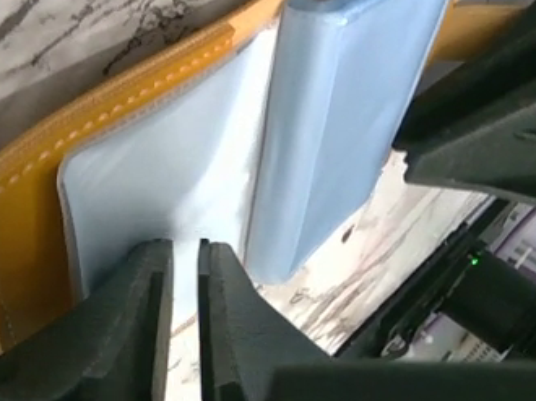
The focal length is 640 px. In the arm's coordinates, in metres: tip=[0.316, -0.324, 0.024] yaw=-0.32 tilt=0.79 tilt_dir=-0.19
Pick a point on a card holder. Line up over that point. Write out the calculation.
Card holder: pixel (8, 206)
Where the gripper would land: (173, 248)
Gap right in the picture: about -0.036 m
Gap up in the picture: about 0.044 m
Picture right, in the arm's axes = (cos(yaw), sin(yaw)) = (cos(-0.32), sin(-0.32)) = (0.949, -0.315)
Picture up, in the arm's axes = (-sin(yaw), cos(yaw)) = (0.315, 0.949)
Move = gap right * picture right + gap up * picture up = -0.036 * (0.949, -0.315) + 0.044 * (0.315, 0.949) = (-0.020, 0.053) m
Goal = tip + move = (0.316, -0.324) + (-0.020, 0.053) = (0.296, -0.271) m
Length of the move = sqrt((-0.020)^2 + 0.053^2) = 0.057 m
Lined up before moving (within 0.02 m)? 0.057 >= 0.02, so no
